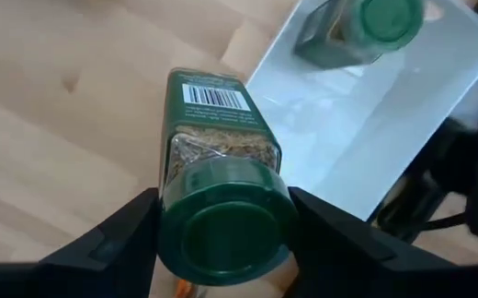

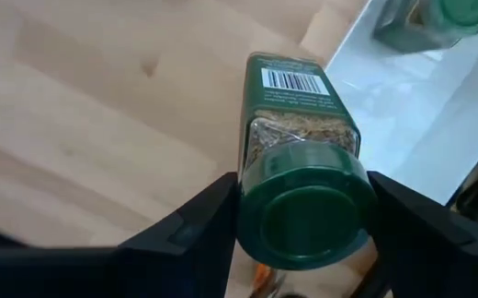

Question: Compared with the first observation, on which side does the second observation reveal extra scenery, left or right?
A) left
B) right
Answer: A)

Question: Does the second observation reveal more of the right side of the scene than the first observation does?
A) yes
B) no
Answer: B)

